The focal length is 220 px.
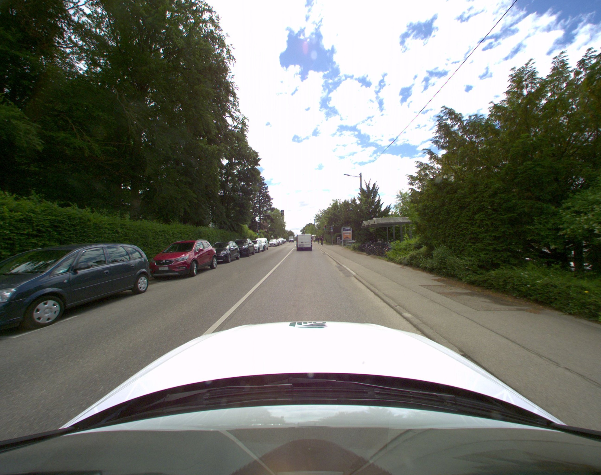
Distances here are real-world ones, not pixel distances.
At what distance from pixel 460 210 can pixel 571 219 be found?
7.87ft

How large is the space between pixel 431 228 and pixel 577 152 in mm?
3954

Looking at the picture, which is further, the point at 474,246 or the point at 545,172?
the point at 474,246

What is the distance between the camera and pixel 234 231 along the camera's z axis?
29.5 meters

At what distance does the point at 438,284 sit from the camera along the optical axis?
21.8 feet

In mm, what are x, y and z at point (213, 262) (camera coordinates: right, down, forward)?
(-5068, 1432, 12515)

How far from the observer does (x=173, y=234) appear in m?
15.4

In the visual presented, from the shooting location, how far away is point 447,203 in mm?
7359

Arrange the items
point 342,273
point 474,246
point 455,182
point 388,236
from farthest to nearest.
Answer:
point 388,236
point 342,273
point 455,182
point 474,246

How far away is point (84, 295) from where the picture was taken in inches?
205

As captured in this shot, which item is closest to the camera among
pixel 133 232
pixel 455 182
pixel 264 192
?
pixel 455 182

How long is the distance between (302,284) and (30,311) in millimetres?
5867

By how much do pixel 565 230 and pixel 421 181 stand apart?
4.78 m

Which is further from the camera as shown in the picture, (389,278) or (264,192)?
(264,192)

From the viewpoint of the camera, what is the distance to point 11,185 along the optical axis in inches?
489

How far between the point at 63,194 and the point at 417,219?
2049 centimetres

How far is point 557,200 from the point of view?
5.25m

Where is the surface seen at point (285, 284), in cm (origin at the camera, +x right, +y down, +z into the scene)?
(-65, 155, 738)

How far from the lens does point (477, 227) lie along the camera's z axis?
6.27 meters

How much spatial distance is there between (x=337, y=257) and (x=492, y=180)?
1081cm

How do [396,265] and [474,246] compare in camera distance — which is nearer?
[474,246]

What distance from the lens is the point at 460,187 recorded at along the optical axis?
22.4 ft

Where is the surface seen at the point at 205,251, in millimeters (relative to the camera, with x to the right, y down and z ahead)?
(-5093, 752, 11553)
